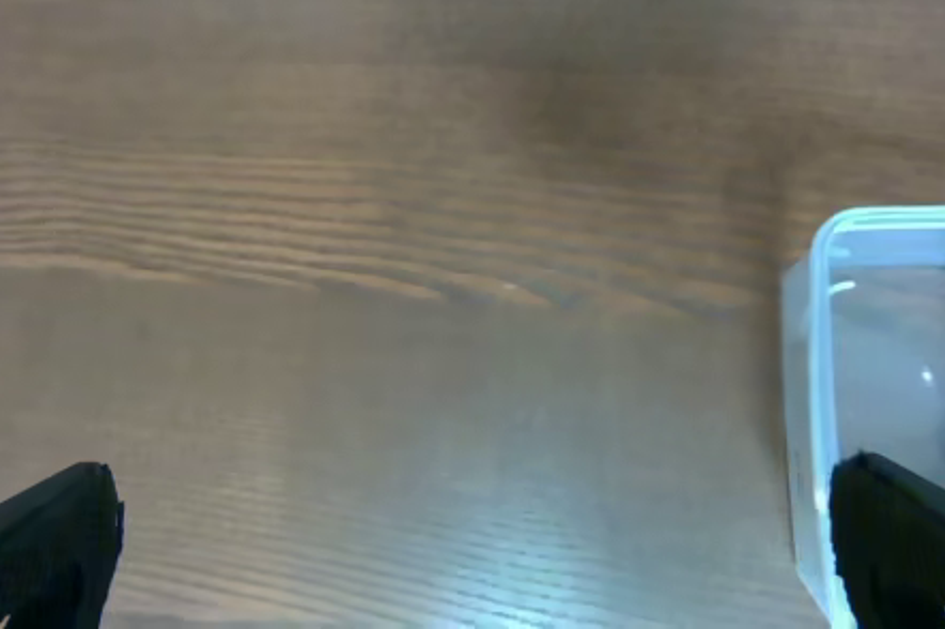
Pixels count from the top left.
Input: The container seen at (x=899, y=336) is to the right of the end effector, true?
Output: yes
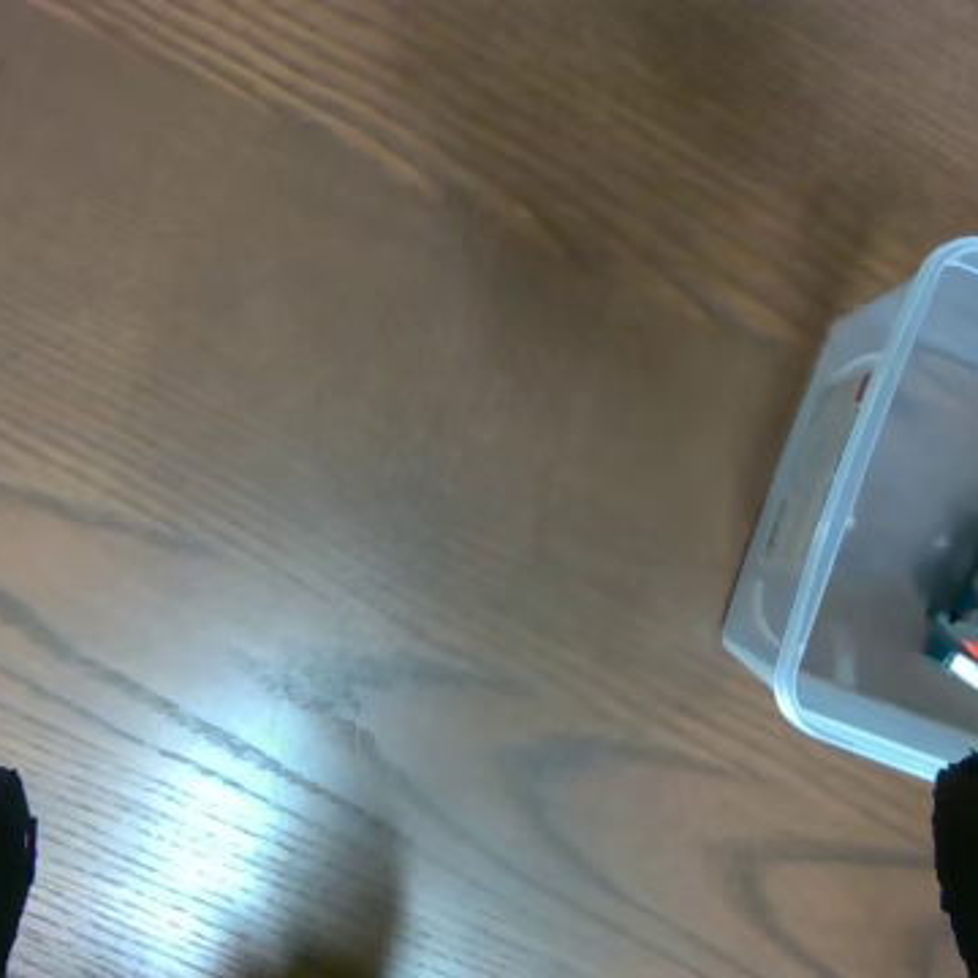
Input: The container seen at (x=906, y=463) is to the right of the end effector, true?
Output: yes
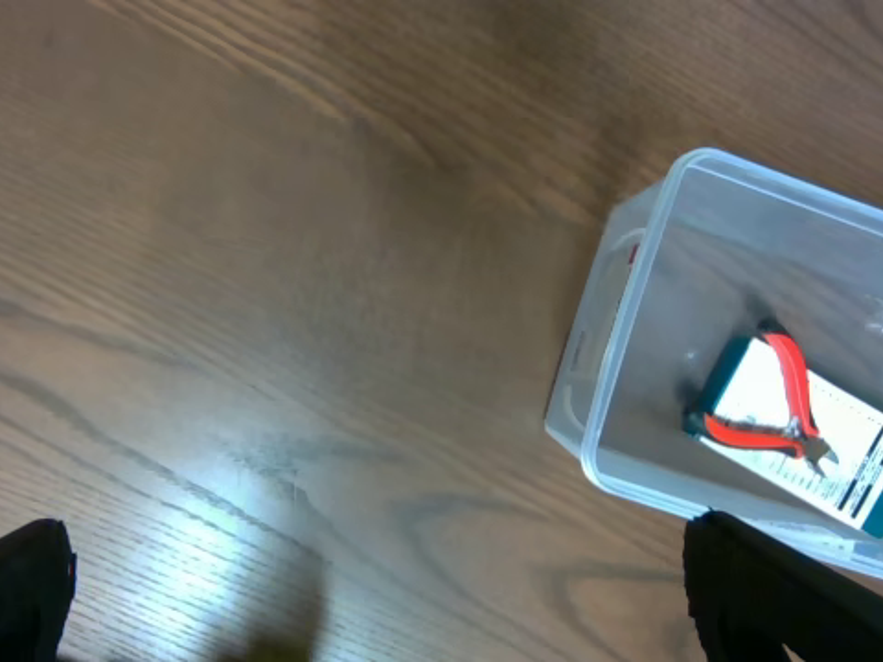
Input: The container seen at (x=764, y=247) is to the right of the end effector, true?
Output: yes
